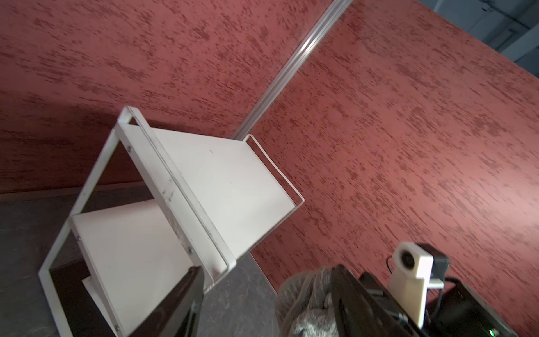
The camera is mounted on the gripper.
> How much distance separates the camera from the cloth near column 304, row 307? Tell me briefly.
The cloth appears at a camera distance of 23 centimetres.
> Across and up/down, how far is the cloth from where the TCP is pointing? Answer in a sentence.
The sideways and vertical offset from the gripper's axis to the cloth is 4 centimetres right and 15 centimetres down.
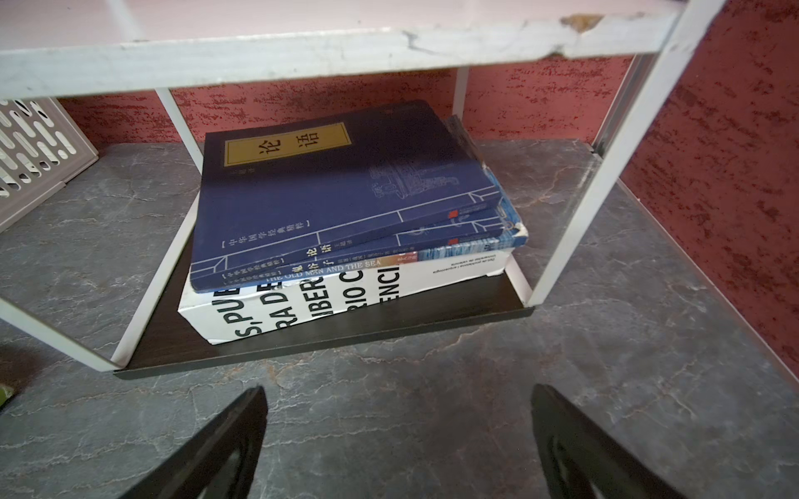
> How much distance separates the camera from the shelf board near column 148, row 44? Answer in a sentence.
The shelf board near column 148, row 44 appears at a camera distance of 8 centimetres.
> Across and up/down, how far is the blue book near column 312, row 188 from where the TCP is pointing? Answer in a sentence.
The sideways and vertical offset from the gripper's axis to the blue book near column 312, row 188 is 6 centimetres left and 4 centimetres up.
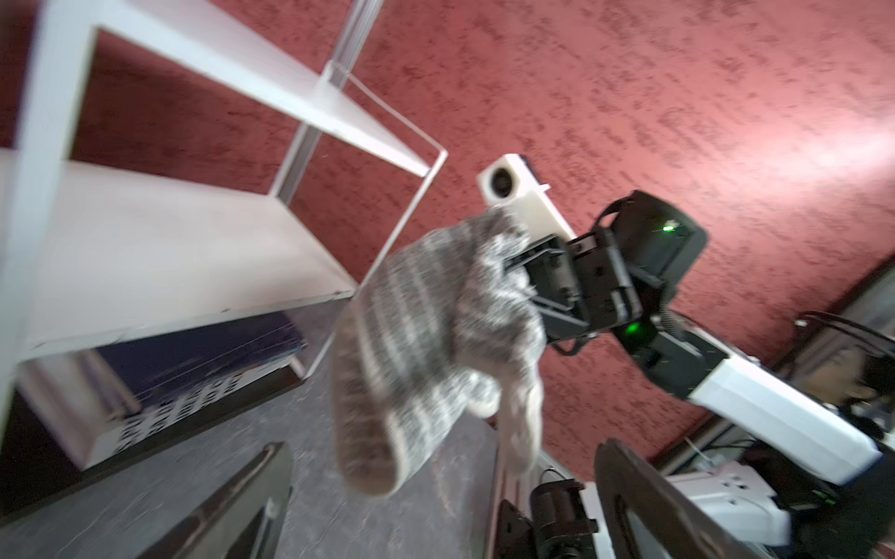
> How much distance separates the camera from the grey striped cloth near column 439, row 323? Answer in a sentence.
The grey striped cloth appears at a camera distance of 16 centimetres.
